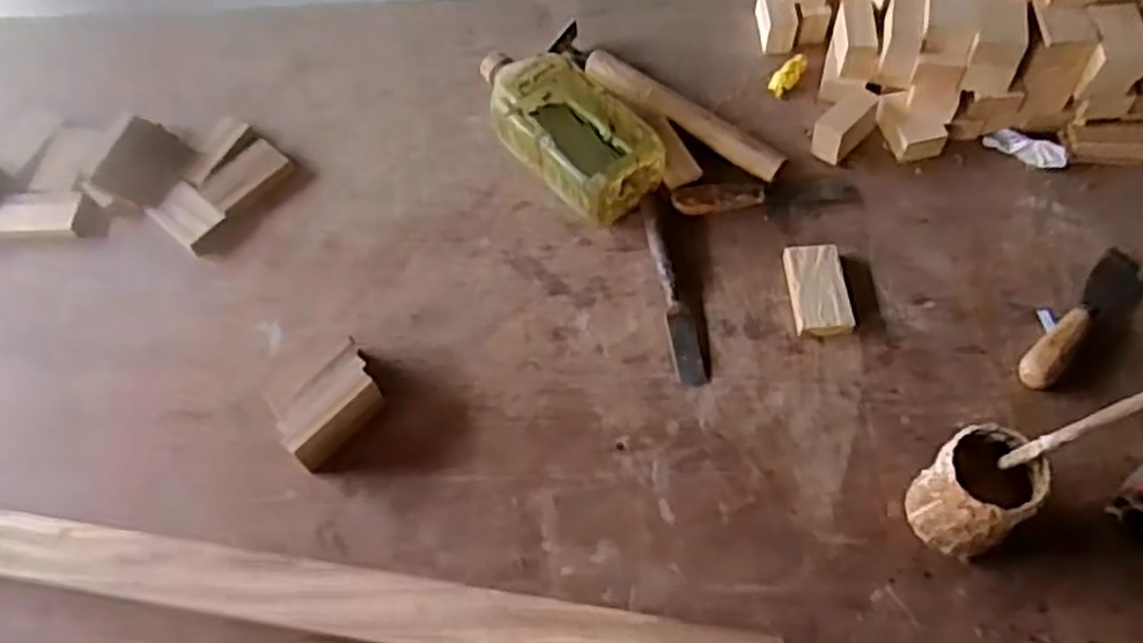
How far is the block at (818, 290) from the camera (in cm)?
70.4
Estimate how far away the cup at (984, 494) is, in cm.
57.5
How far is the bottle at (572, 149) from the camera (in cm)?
77.0
